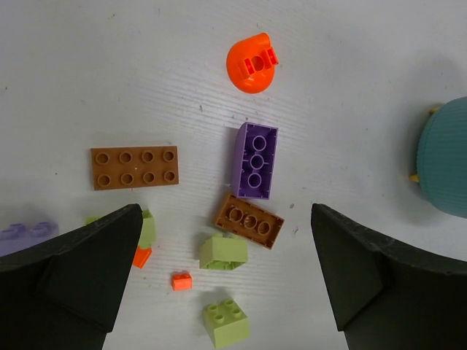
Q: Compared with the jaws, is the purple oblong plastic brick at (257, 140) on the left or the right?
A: right
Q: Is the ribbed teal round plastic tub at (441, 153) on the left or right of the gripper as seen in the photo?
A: right
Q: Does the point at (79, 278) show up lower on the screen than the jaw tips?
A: Yes
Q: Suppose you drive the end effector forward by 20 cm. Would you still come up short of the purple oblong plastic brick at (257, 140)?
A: No
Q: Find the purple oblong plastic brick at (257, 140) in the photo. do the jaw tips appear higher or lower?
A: Lower
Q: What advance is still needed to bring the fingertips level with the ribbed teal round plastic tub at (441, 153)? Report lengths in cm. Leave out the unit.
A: 12.5
